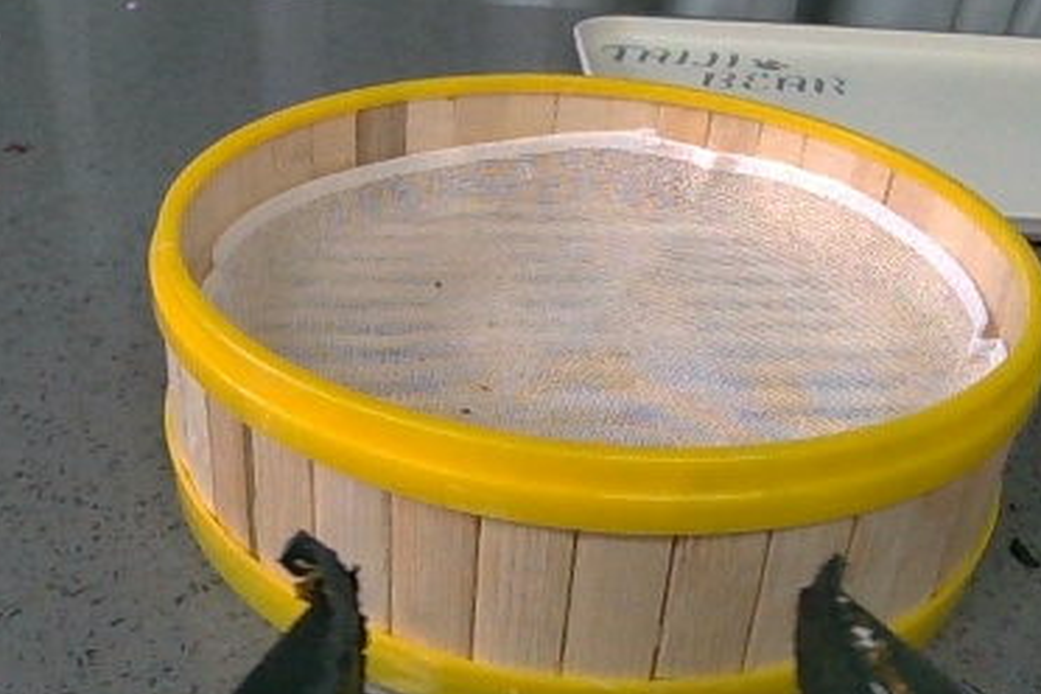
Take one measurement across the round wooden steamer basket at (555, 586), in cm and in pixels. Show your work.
Physical size ~ 17.0 cm
Opposite edges: (169, 352), (1002, 456)
Size in the image = sqrt((1002 - 169)**2 + (456 - 352)**2) = 839 px
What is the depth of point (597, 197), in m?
0.374
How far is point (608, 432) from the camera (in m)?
0.265
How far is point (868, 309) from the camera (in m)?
0.318
